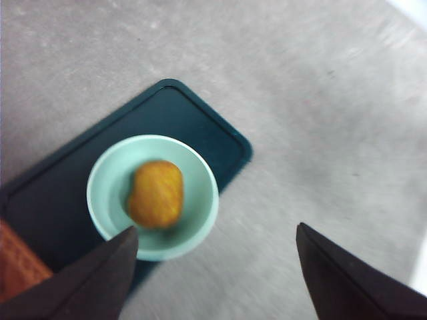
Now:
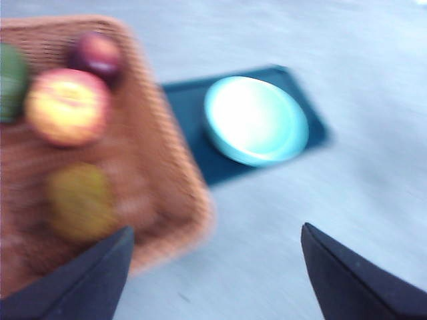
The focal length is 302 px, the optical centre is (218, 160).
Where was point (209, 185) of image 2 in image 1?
hidden
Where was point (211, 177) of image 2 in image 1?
hidden
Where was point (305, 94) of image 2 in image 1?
[206, 104]
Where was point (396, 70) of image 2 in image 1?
[296, 27]
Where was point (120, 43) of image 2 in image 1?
out of view
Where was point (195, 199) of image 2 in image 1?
out of view
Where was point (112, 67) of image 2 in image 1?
out of view
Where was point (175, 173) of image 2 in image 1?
out of view
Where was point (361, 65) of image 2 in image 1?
[258, 36]
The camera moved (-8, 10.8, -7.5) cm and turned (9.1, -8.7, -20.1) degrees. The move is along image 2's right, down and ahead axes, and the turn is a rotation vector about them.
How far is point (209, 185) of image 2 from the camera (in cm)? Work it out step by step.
Same point in image 1: hidden, so can't triangulate
Depth: about 36.8 cm
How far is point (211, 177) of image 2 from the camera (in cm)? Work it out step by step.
Same point in image 1: hidden, so can't triangulate
Depth: about 37.4 cm
